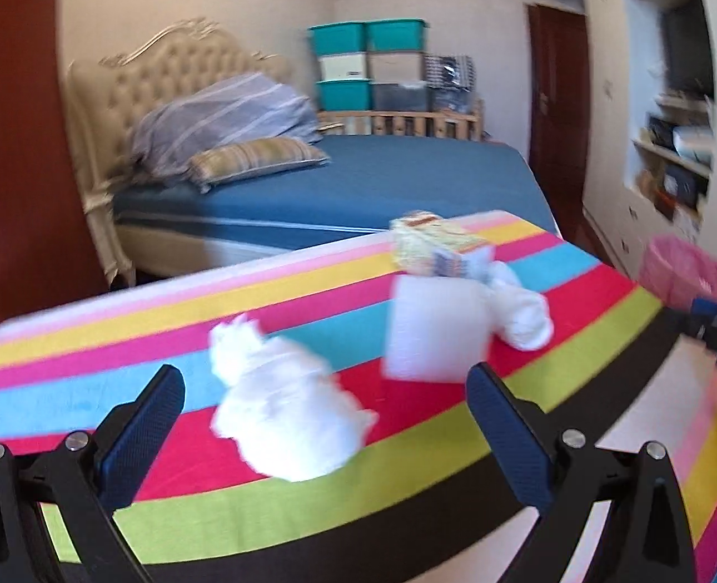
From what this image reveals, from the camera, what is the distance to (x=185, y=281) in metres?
0.357

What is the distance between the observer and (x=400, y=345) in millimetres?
219

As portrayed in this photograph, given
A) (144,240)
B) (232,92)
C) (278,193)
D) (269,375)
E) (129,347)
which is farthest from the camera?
(232,92)

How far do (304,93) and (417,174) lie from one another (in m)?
2.502

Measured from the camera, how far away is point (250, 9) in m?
2.045

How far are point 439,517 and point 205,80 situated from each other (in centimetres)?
245.6

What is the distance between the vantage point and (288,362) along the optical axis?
0.174m

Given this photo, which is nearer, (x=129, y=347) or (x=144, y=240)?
(x=129, y=347)

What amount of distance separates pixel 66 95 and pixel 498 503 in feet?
6.552

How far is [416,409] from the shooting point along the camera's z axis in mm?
217

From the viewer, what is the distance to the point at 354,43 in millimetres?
2757

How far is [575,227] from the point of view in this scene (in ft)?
7.869

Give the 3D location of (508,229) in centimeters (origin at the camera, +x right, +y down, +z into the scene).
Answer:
(22.3, -8.8, 46.5)

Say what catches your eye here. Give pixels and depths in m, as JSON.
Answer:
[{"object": "crumpled white wad", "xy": [286, 408], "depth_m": 0.155}]

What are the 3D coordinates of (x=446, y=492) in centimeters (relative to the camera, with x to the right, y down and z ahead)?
(5.2, 11.3, 16.5)

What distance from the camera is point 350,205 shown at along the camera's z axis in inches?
38.98

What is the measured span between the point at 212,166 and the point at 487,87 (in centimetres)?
347.6

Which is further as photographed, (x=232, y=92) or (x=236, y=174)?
(x=232, y=92)
